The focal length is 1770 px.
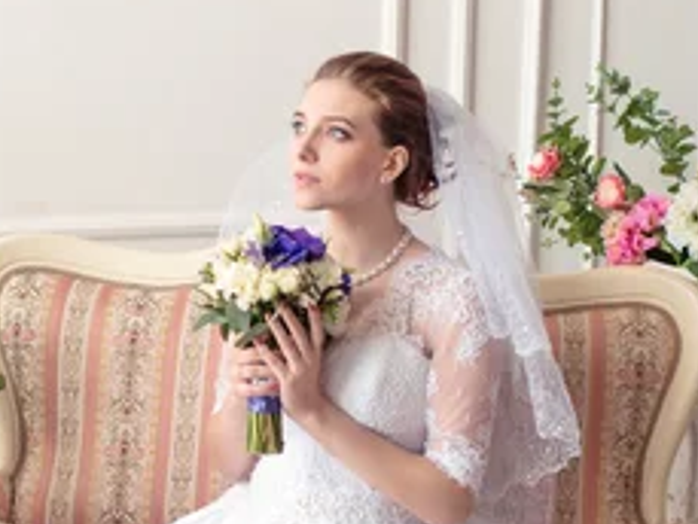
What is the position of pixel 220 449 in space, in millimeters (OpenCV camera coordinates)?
(-221, 323, 3053)

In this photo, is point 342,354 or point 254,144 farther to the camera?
point 254,144

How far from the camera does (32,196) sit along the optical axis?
3.90 m

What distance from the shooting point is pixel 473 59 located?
13.8ft

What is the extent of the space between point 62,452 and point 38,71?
96cm

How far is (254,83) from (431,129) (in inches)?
45.4

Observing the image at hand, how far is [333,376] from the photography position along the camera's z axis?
9.40 ft

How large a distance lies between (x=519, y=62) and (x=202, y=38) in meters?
0.78

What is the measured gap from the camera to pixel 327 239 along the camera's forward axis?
2.95 metres

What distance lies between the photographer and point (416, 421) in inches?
113

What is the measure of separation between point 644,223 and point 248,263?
4.28 ft

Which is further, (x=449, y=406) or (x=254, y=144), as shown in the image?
(x=254, y=144)

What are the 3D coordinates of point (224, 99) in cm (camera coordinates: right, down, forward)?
(-28, -37, 400)

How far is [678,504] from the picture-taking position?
4.13 meters

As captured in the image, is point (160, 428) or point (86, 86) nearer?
point (160, 428)

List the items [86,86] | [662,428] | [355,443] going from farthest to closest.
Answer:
[86,86] → [662,428] → [355,443]

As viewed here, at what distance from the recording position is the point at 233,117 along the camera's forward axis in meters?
4.01

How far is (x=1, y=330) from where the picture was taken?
3315 mm

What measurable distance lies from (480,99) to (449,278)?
140 cm

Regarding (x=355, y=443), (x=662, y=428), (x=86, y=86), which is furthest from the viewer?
(x=86, y=86)

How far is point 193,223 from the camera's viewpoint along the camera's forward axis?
4019 millimetres

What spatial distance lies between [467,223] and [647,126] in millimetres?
1493

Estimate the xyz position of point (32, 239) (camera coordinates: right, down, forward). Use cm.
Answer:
(-61, -4, 337)
